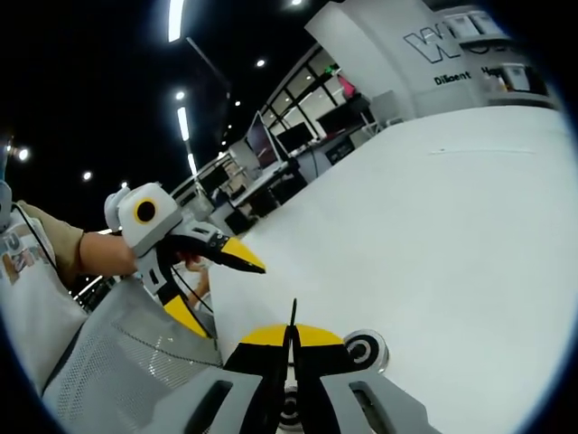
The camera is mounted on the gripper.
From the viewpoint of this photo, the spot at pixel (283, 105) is 3320 mm away.
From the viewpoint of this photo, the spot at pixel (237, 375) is 50 mm away.
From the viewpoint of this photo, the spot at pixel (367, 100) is 1590 mm away.
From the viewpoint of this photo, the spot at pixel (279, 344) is 77 mm away.
